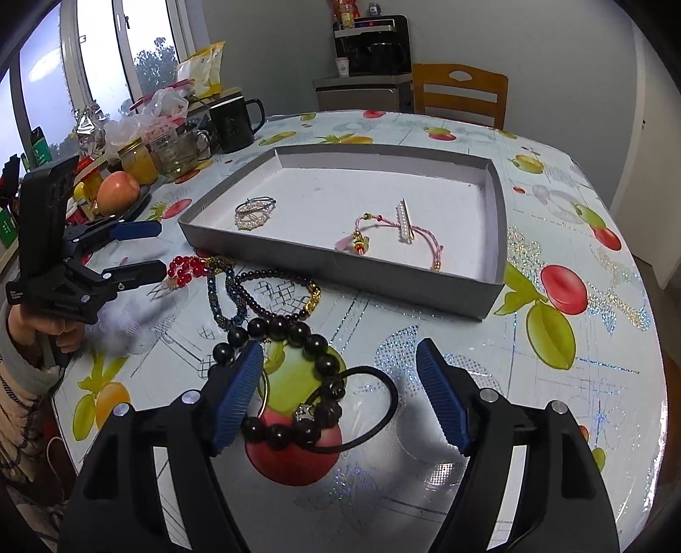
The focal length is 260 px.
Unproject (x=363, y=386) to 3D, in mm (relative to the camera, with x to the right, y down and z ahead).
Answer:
(15, 59, 137)

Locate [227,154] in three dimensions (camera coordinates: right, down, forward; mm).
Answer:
(-236, -272, 488)

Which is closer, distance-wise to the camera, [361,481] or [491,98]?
[361,481]

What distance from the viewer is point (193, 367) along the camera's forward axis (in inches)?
6.19

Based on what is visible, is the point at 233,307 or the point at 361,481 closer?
the point at 361,481

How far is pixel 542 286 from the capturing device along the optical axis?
159 millimetres

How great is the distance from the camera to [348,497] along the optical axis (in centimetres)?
9.5

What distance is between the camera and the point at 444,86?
814mm

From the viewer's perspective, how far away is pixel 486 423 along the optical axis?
0.198 feet

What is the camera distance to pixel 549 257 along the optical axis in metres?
0.177

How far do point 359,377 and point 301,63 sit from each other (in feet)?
5.674

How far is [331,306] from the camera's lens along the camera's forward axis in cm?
18.0

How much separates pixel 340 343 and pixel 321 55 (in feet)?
5.333

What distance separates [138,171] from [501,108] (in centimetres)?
125.5

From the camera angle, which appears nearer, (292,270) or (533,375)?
(533,375)

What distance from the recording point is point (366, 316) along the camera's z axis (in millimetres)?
170

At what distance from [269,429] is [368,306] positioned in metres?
0.100
